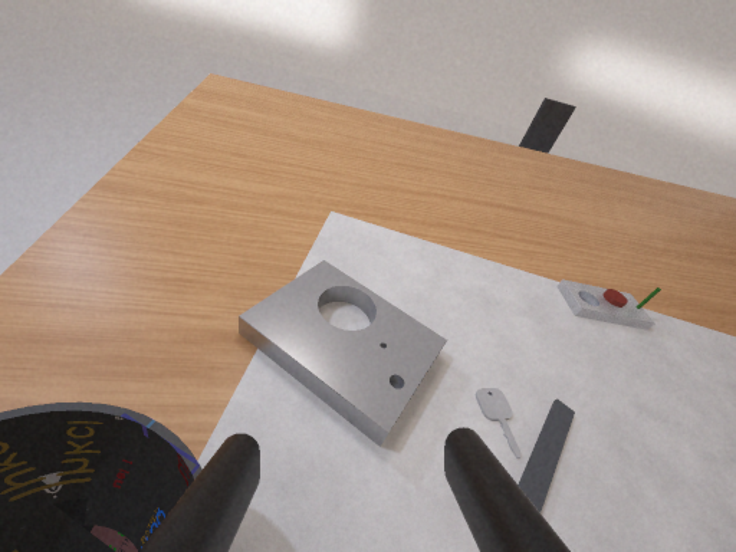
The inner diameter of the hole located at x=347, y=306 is 5 cm.
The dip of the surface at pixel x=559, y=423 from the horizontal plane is 0 deg.
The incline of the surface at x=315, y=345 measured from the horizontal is 0 deg.
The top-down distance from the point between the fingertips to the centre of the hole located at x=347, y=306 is 16 cm.
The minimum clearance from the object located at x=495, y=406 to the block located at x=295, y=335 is 4 cm.
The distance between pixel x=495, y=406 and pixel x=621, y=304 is 26 cm.
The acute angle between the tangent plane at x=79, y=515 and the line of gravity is 41 deg.
